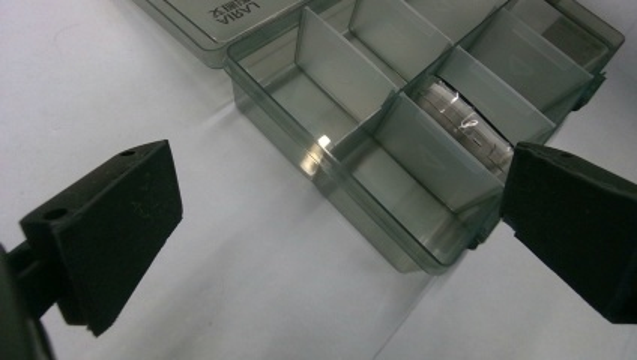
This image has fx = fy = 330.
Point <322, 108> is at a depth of 18.8 centimetres.
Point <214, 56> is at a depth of 15.4 centimetres.
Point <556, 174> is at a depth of 7.2 centimetres.
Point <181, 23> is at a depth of 17.1 centimetres.
